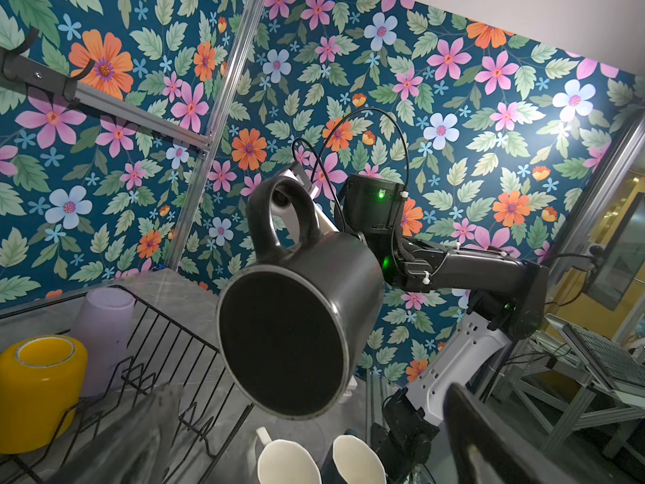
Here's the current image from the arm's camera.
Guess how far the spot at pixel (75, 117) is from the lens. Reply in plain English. That's 47.9 cm.
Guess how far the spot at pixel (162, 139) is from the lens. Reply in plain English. That's 67.9 cm.
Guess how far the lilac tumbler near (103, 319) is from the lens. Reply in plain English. That's 36.6 cm.
